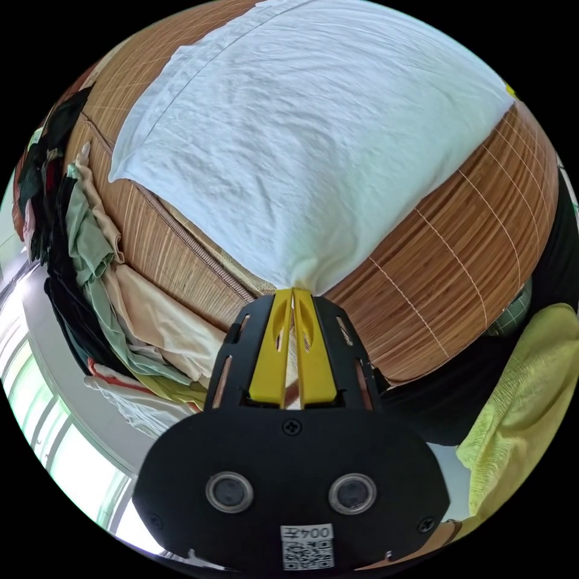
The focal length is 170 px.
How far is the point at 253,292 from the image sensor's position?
197mm

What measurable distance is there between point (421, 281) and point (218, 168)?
8.61 inches

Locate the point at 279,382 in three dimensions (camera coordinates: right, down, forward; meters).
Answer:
(-0.005, 0.036, 0.065)

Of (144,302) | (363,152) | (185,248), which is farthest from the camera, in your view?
(144,302)

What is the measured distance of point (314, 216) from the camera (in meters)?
0.13

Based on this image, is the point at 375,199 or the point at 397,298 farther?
the point at 397,298

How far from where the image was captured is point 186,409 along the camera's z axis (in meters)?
0.30

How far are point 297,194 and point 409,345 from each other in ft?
0.60

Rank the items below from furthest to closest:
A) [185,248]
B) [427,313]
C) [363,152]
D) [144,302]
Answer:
1. [144,302]
2. [185,248]
3. [427,313]
4. [363,152]

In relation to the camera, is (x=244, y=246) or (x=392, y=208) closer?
(x=392, y=208)

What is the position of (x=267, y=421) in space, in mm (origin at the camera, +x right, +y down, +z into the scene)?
(-8, 42, 47)

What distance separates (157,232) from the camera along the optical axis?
190mm

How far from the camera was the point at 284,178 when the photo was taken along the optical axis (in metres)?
0.12

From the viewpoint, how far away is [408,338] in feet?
0.49

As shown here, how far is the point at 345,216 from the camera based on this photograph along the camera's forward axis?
0.13 m

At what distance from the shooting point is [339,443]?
0.133 feet

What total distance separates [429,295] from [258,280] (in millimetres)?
179

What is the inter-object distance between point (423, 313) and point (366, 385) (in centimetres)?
12.3

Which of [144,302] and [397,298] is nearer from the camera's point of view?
[397,298]

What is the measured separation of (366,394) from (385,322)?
115 millimetres

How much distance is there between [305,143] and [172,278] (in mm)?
245

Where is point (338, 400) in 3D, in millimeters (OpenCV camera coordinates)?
(19, 44, 62)

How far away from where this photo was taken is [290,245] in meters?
0.14
